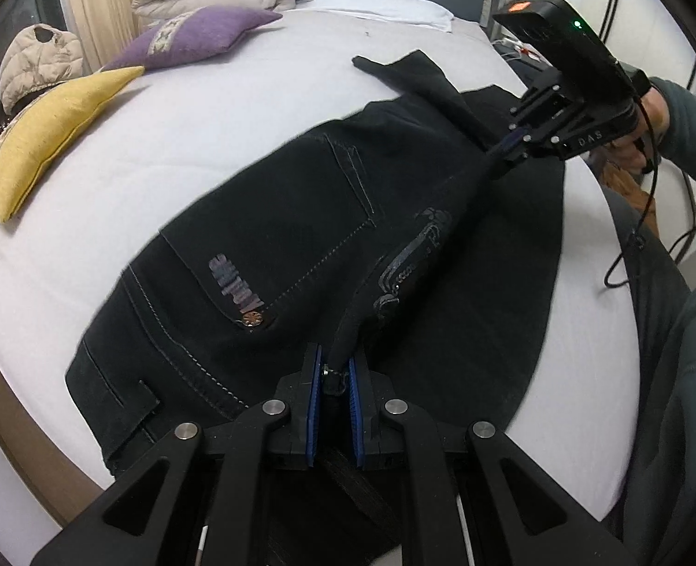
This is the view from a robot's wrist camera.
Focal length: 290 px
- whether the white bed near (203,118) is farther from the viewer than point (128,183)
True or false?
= True
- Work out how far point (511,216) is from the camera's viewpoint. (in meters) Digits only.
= 0.239
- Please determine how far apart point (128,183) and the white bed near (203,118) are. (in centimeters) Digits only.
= 13.8
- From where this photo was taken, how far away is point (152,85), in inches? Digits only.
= 15.5
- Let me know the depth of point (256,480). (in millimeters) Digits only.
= 47
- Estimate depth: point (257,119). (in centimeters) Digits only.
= 29.9
